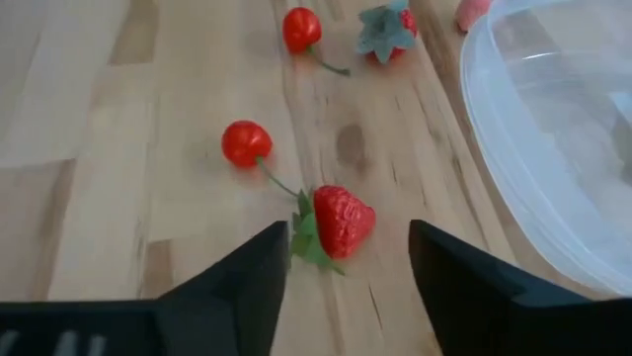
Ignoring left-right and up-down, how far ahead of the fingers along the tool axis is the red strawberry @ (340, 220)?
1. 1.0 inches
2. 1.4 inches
1
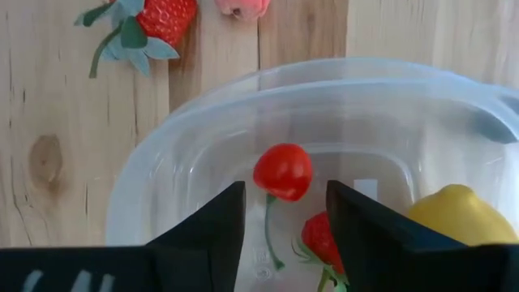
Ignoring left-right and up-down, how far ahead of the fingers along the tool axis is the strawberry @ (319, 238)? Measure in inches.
0.4 inches.
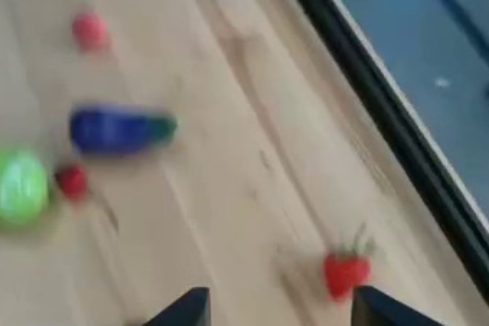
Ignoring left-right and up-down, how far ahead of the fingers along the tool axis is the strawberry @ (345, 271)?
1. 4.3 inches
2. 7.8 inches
2
